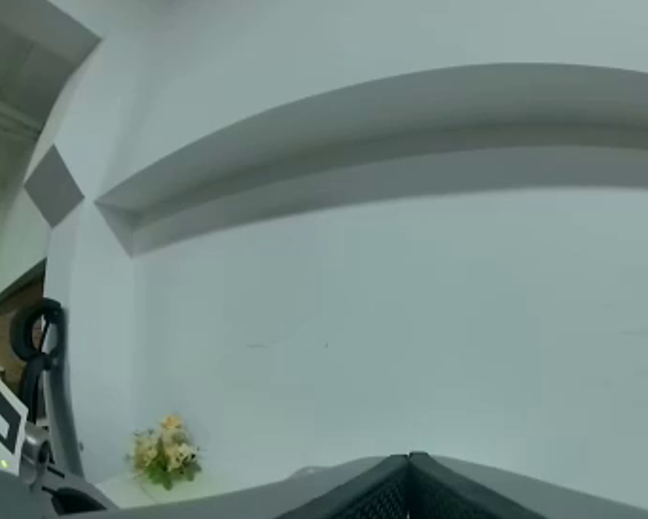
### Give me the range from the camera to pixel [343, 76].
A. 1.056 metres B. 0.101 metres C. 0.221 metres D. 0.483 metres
D

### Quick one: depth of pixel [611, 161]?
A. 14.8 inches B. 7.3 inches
A

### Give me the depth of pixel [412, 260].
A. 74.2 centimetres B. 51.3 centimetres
B

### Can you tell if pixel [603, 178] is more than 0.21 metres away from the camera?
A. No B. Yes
B

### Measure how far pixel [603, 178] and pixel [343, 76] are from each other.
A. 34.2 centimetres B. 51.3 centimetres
B

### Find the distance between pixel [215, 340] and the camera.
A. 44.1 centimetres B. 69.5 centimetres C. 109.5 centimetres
B

